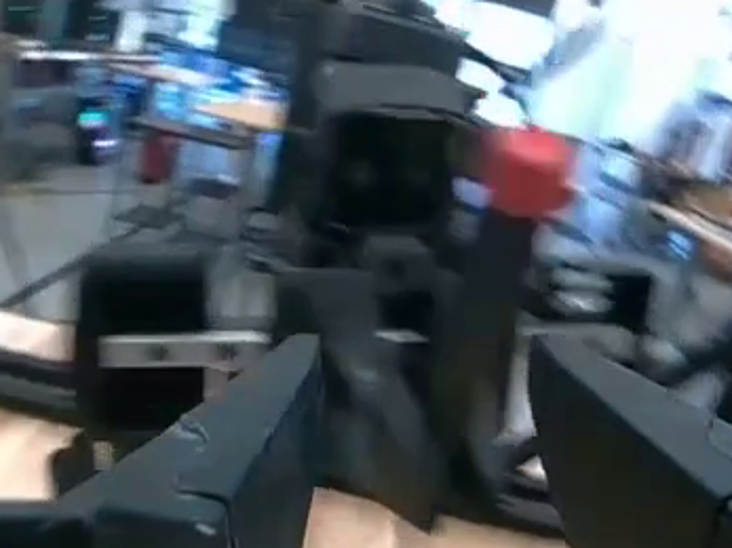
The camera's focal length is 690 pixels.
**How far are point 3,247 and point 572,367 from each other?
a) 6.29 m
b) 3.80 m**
b

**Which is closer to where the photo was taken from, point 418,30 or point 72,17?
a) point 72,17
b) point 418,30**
b

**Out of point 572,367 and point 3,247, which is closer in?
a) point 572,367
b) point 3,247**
a

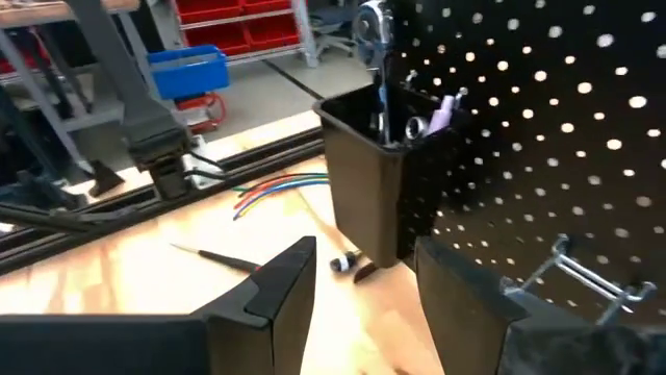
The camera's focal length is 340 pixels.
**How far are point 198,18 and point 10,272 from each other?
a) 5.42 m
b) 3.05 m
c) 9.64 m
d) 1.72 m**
b

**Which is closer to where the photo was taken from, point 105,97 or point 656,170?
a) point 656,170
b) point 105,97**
a

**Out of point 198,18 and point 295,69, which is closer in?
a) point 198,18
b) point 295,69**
a

